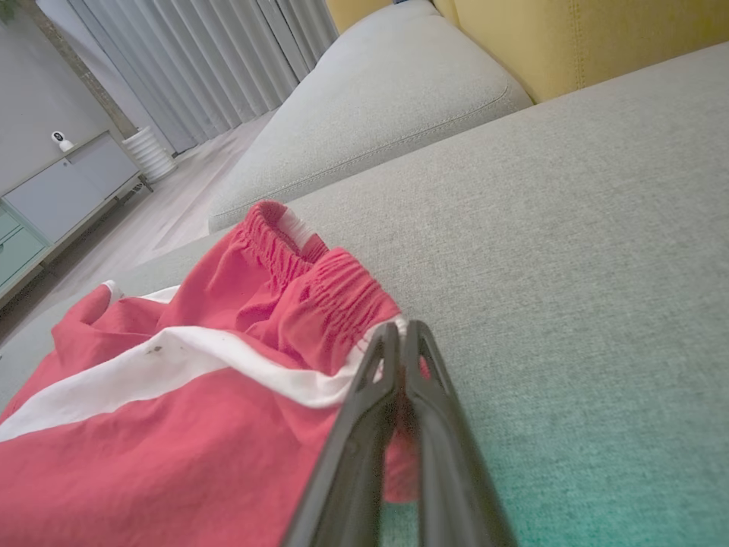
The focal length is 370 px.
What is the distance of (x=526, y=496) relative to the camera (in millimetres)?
104

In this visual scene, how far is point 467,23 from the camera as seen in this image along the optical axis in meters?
1.013

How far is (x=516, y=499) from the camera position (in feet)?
0.344

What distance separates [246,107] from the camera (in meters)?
3.698

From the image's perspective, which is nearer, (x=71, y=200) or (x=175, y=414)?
(x=175, y=414)

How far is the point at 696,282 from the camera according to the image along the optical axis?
5.02 inches

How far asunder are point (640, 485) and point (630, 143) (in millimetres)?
193

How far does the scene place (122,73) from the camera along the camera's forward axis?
3.565m

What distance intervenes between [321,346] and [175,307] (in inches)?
5.63

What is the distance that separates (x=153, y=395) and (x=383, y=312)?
11.7 cm

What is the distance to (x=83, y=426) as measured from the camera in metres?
0.164

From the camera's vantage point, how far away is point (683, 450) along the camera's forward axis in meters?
0.094

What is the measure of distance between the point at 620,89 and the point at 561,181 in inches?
5.80

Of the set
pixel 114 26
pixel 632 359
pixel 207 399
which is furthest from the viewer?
pixel 114 26

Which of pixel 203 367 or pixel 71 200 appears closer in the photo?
pixel 203 367

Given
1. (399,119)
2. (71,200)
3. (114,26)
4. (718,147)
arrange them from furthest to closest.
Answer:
1. (114,26)
2. (71,200)
3. (399,119)
4. (718,147)

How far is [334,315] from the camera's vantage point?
126 millimetres

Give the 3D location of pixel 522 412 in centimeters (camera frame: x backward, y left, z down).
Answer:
(-12.2, -5.5, 4.8)

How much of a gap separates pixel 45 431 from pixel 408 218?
0.216 metres

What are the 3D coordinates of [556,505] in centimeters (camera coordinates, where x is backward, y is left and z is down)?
(-9.9, -5.6, 6.8)

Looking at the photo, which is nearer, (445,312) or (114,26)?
(445,312)

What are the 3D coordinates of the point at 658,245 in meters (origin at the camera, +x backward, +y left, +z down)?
(-0.146, -0.123, -0.012)

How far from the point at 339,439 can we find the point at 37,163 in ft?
11.301
